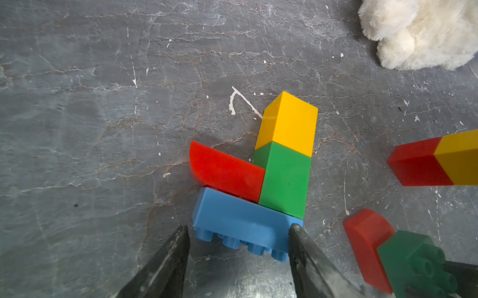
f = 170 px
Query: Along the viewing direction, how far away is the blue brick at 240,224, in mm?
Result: 93 mm
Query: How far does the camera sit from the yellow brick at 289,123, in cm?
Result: 11.8 cm
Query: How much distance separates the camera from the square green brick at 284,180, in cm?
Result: 10.7 cm
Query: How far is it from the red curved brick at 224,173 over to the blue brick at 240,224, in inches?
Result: 1.1 in
